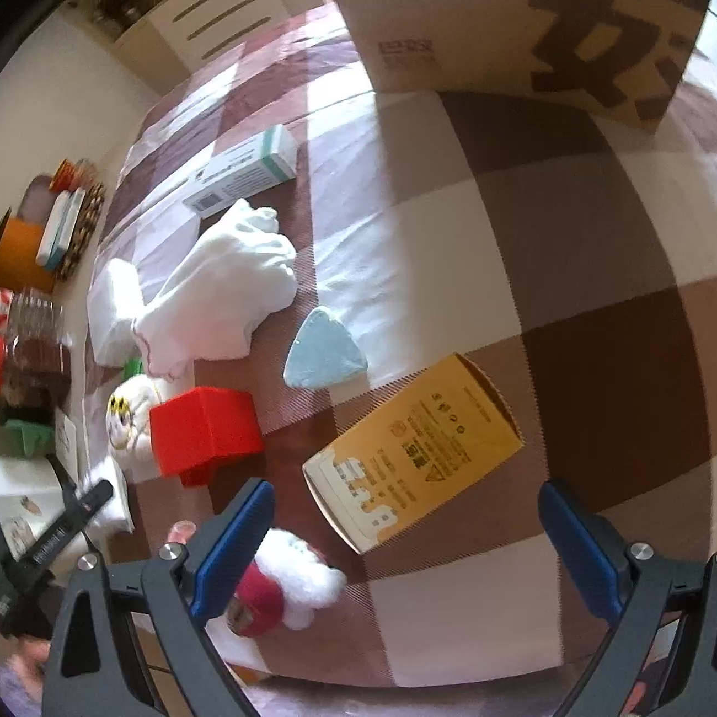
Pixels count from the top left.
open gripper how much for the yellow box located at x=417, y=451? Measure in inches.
I'd say 1.8 in.
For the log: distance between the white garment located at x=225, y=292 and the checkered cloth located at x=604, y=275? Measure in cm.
Around 21.3 cm, point to point.
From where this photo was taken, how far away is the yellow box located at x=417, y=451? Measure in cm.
It's 12.5 cm away.
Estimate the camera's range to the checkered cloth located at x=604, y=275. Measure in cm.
Roughly 15.8 cm from the viewpoint.
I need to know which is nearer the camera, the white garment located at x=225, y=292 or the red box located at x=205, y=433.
It looks like the red box is nearer.
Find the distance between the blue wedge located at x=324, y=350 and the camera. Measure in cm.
Its depth is about 16.2 cm.
